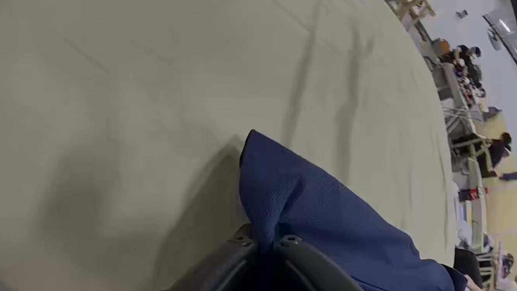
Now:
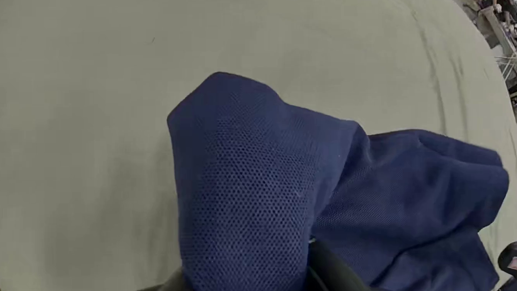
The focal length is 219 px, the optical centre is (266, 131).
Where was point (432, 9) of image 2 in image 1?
out of view
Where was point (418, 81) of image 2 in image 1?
[284, 6]
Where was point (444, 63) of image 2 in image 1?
[342, 24]
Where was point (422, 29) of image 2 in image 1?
out of view
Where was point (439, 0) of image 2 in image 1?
[371, 1]
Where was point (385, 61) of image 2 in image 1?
out of view
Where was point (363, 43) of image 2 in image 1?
out of view
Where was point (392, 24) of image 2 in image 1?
out of view
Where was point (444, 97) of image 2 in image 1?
[324, 38]
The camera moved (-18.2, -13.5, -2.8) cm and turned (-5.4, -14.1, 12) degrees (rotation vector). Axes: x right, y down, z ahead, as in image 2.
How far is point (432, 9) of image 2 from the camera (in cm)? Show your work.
Same point in image 1: out of view, so can't triangulate
Depth by eye ≈ 42.9 cm
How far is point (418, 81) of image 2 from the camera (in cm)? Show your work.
Same point in image 1: (284, 6)
Lens distortion: too large to triangulate
Depth by eye ≈ 27.9 cm
